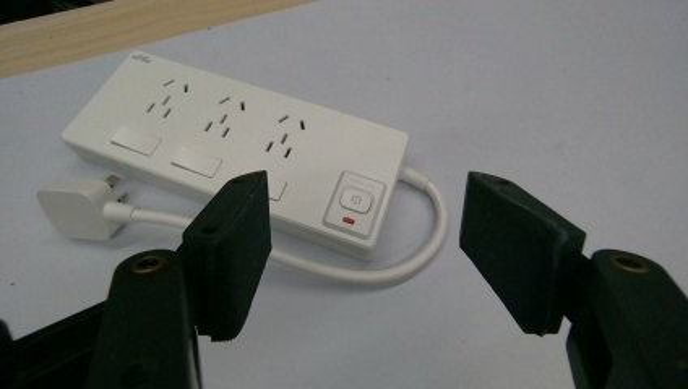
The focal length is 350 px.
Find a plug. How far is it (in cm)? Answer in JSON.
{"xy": [75, 198], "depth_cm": 19.6}
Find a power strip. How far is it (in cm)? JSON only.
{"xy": [177, 125], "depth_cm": 23.2}
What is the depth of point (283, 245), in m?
0.223
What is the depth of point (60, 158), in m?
0.248
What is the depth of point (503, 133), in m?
0.264
